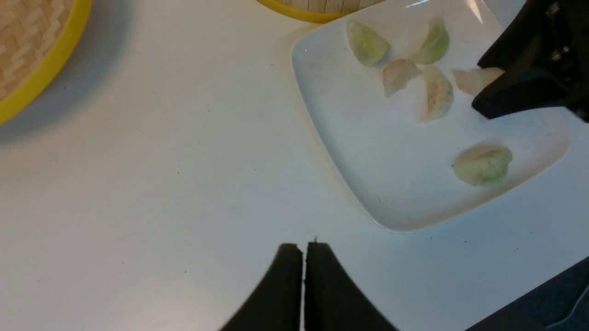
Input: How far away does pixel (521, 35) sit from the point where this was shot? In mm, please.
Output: about 307 millimeters
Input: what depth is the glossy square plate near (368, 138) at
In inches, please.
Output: about 16.7 inches
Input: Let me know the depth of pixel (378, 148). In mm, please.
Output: about 421 millimeters
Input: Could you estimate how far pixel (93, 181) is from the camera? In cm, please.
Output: about 39.7 centimeters
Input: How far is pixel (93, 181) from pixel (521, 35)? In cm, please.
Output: about 38.5 centimeters
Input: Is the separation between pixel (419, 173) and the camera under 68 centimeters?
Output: yes
